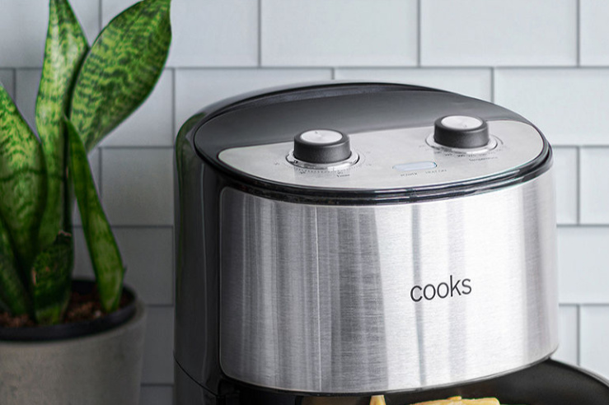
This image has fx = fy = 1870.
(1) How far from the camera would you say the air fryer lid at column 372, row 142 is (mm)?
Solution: roughly 1055 millimetres
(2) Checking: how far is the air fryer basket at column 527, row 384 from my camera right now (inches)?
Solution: roughly 45.7 inches
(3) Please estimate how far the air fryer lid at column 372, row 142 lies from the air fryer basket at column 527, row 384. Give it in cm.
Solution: roughly 19.5 centimetres
